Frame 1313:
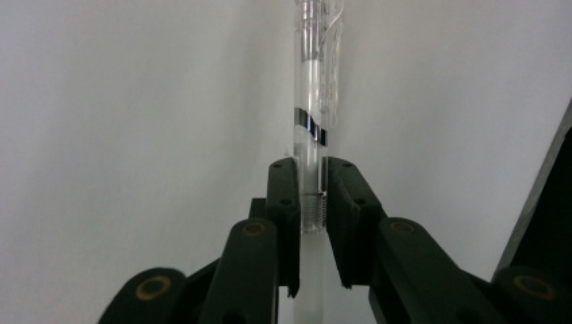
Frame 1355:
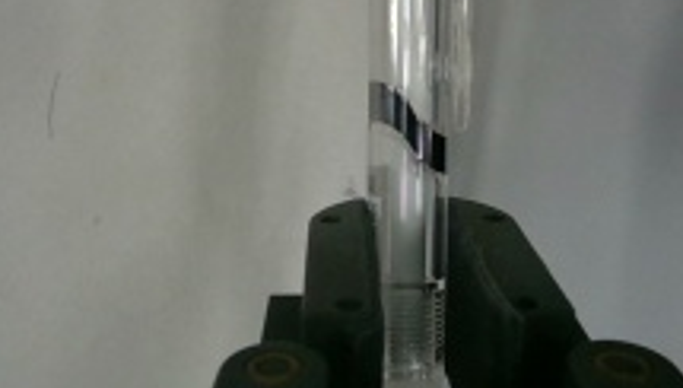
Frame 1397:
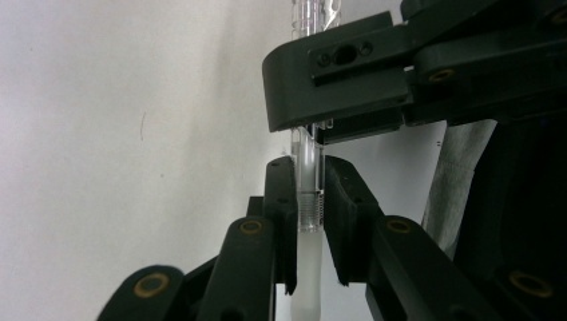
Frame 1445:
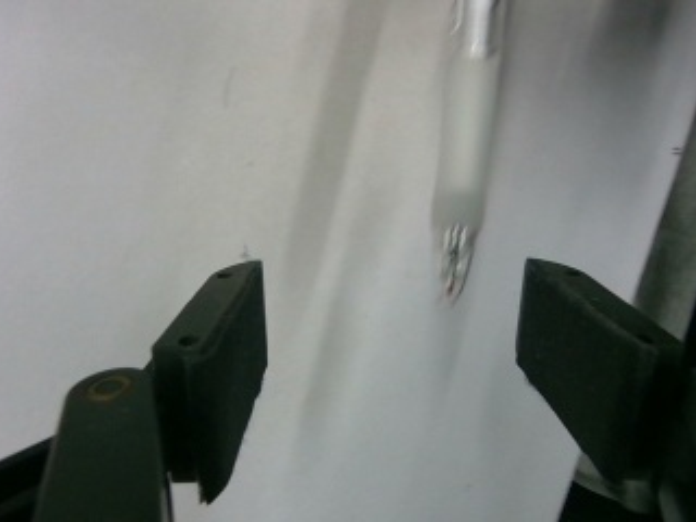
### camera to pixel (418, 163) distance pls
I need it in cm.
16 cm

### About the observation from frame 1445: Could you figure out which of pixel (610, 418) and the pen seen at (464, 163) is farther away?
the pen seen at (464, 163)

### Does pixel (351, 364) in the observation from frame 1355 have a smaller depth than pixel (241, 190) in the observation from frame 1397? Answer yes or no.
yes

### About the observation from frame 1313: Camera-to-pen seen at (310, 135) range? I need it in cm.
8 cm

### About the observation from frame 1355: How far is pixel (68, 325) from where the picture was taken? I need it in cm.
15 cm

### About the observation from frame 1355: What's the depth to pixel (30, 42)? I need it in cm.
15 cm

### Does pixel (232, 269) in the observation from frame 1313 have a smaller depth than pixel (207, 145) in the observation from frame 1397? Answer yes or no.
yes

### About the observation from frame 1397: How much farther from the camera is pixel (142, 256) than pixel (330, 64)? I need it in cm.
9 cm

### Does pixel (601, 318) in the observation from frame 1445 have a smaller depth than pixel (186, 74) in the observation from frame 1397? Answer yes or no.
yes

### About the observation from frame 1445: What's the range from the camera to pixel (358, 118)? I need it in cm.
16 cm

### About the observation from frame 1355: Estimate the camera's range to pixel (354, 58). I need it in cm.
16 cm

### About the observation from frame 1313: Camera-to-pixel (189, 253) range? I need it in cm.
14 cm

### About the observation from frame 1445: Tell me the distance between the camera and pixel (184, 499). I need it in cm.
16 cm

